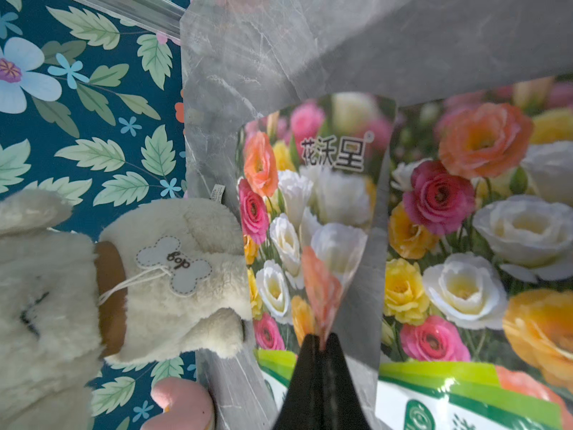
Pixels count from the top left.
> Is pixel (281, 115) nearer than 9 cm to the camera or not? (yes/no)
no
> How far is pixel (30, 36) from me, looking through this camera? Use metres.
0.328
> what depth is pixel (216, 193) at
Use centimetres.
29.2
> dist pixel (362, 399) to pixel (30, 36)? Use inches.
20.3
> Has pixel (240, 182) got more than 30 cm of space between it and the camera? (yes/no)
no
